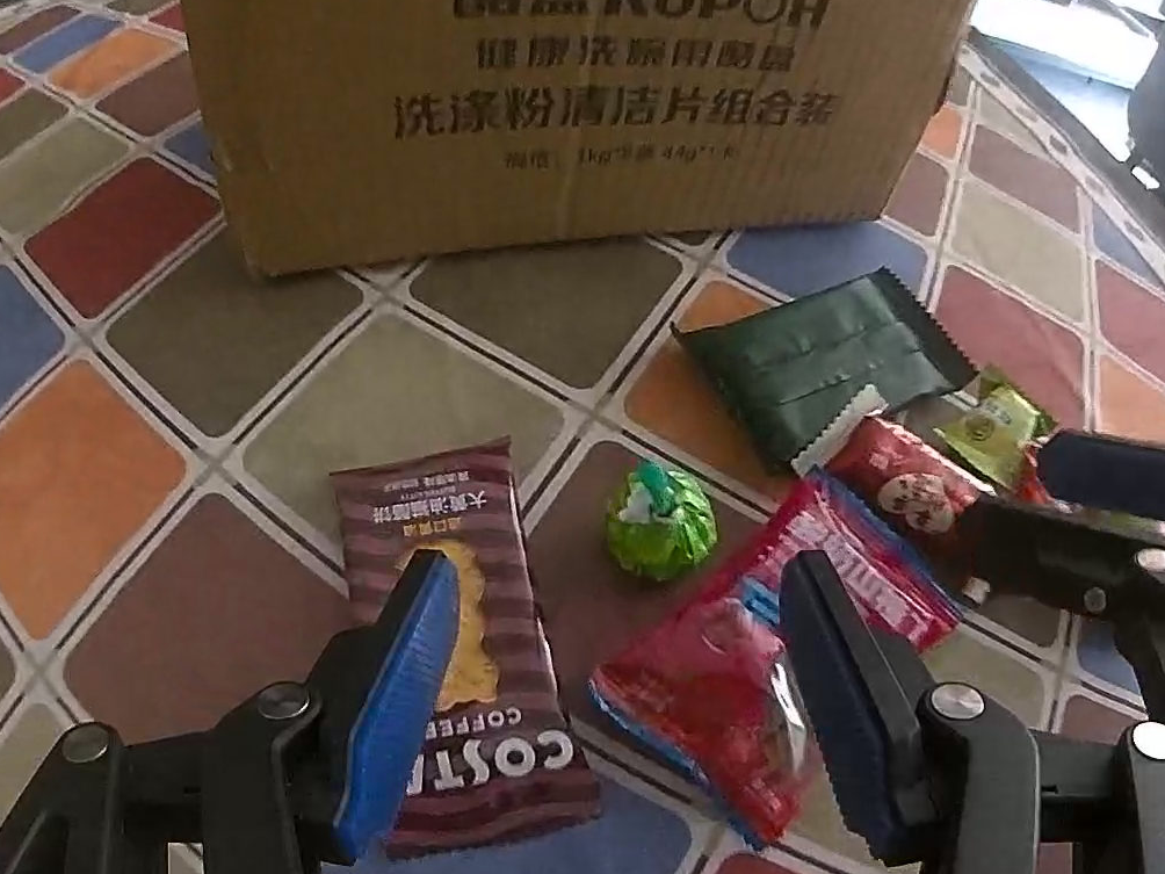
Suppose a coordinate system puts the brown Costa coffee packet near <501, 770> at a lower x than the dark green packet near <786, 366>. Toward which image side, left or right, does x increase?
right
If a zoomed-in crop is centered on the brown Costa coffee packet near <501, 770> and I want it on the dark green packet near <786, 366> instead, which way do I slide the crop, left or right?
right
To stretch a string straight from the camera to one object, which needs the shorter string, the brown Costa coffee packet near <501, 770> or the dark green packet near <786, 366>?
the brown Costa coffee packet
